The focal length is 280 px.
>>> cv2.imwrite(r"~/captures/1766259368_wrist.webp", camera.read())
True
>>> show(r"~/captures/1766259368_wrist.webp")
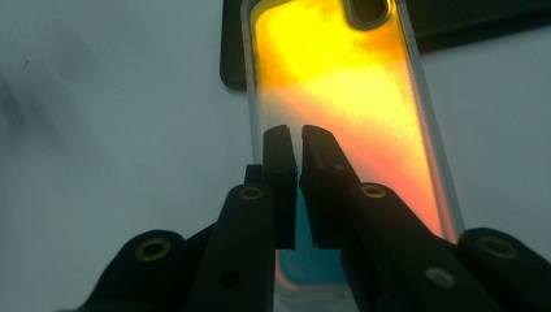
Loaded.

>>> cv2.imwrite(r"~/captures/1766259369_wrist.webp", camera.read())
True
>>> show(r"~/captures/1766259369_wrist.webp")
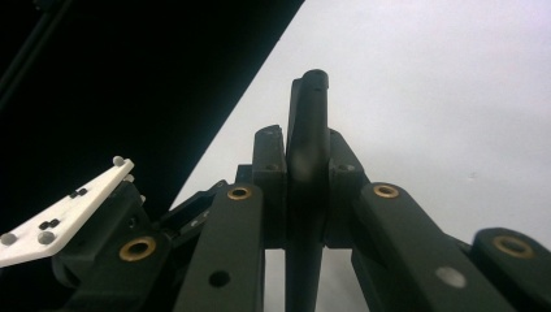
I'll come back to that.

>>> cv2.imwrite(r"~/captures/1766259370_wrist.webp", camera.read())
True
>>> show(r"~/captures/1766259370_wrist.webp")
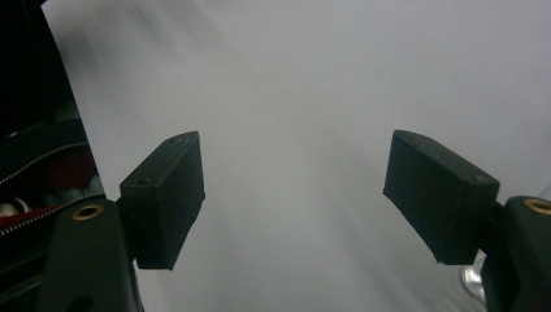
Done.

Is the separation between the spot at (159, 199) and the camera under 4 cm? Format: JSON {"result": false}
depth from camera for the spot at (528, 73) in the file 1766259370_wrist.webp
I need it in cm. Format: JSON {"result_cm": 16.9}
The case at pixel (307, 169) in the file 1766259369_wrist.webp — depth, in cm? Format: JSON {"result_cm": 8.2}
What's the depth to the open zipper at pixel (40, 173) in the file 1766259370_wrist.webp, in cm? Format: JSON {"result_cm": 27.3}
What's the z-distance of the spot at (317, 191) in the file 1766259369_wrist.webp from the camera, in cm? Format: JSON {"result_cm": 8.1}
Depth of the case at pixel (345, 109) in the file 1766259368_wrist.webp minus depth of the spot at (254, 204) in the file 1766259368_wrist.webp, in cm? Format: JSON {"result_cm": 6.3}
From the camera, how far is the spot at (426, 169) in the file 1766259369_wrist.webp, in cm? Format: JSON {"result_cm": 22.8}
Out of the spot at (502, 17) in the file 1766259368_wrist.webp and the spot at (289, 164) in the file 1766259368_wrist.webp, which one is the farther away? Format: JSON {"result": "spot at (502, 17) in the file 1766259368_wrist.webp"}
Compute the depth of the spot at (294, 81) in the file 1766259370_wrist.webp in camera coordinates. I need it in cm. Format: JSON {"result_cm": 21.8}
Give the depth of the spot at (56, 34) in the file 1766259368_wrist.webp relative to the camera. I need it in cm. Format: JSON {"result_cm": 23.8}
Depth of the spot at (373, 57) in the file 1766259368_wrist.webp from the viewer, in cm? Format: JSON {"result_cm": 13.5}
